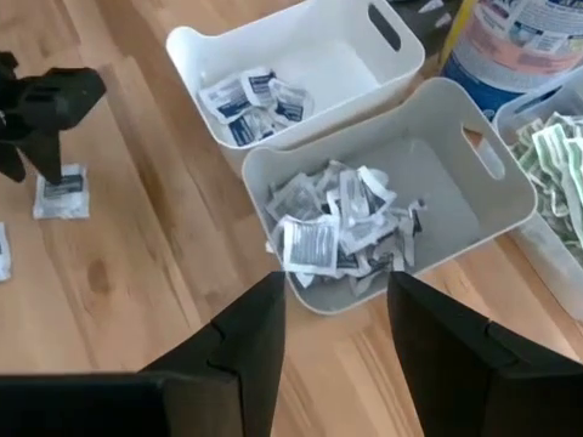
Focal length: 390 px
i need the depth for point (111, 193)
14.7 inches
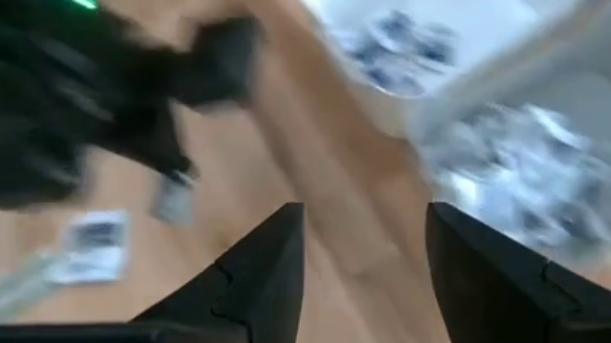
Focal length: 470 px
i need the depth for point (468, 35)
15.7 inches
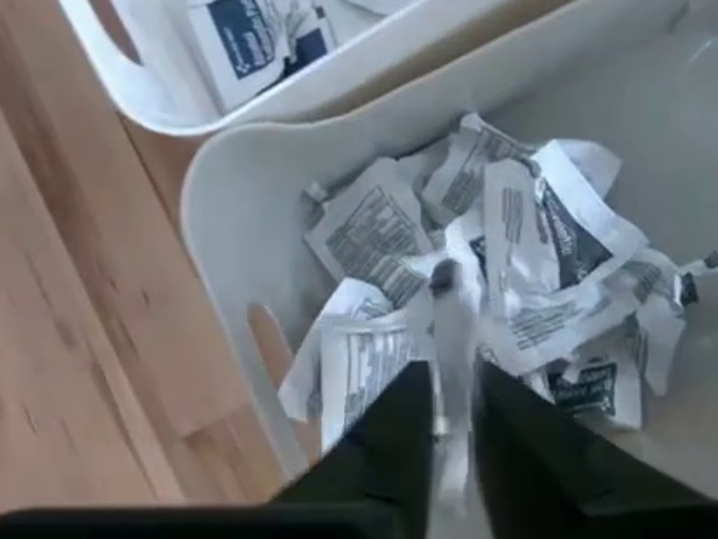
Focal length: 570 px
i need the depth for point (609, 405)
7.2 inches
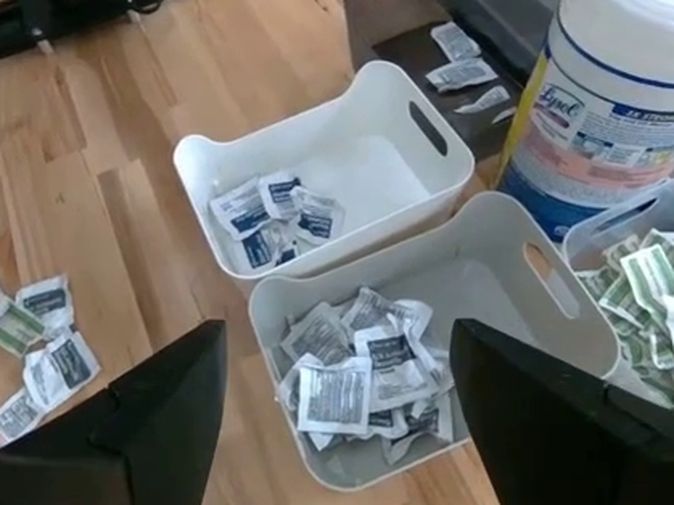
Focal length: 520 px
i need the depth for point (454, 465)
13.9 inches
